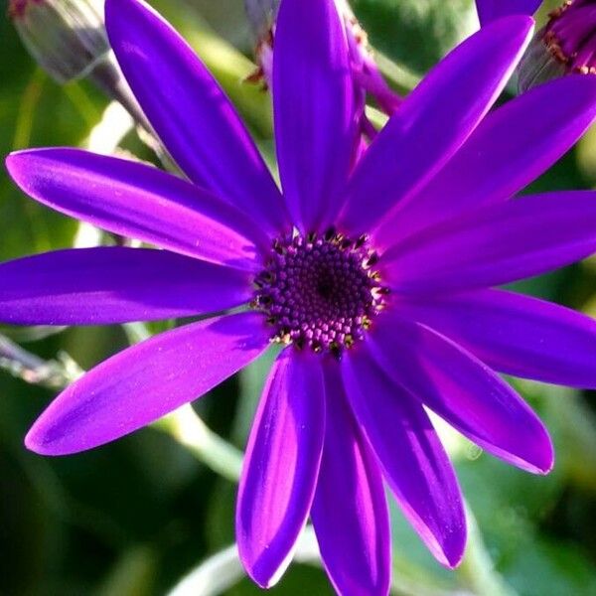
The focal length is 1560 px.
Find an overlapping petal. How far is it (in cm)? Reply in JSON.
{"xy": [139, 204], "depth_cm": 12.5}
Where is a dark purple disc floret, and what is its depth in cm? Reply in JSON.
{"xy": [320, 291], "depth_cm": 14.2}
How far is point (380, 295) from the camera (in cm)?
14.1
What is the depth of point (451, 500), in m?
0.128
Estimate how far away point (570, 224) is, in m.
0.124
